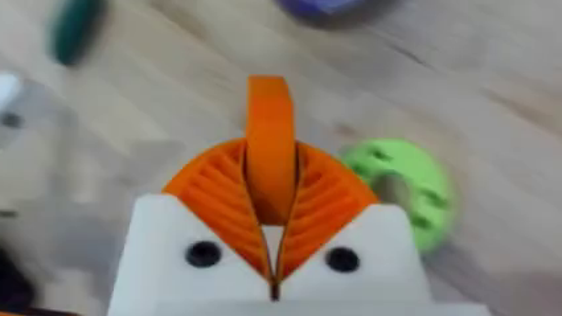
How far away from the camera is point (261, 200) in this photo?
0.180 m

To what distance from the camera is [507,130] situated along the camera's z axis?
0.375 m

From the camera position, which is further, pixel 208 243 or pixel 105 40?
pixel 105 40

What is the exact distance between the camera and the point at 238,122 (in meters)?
0.432

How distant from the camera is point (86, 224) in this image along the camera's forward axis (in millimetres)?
457

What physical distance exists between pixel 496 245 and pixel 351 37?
0.662 ft

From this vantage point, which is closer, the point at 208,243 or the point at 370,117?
the point at 208,243

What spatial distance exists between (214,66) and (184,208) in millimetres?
310

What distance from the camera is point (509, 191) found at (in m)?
0.367

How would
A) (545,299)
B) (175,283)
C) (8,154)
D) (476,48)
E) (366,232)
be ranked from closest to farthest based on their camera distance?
(175,283)
(366,232)
(545,299)
(476,48)
(8,154)

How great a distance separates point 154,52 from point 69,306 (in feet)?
0.825

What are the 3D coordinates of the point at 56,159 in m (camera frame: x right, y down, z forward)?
(-0.226, 0.001, 0.478)

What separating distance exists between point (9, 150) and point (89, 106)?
102 millimetres

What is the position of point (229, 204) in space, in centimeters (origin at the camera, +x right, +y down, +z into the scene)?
(-1.8, 1.6, 16.5)

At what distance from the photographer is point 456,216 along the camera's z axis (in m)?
0.373

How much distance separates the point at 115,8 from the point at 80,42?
5.1cm

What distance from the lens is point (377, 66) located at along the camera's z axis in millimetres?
409

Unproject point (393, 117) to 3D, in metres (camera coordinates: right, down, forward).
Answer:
(0.092, -0.034, 0.399)

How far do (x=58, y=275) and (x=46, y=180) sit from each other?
0.094 metres

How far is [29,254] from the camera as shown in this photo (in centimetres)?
46.9

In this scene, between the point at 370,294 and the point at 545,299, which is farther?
the point at 545,299

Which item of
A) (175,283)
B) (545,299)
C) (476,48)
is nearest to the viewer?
(175,283)

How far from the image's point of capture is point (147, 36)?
1.550 feet
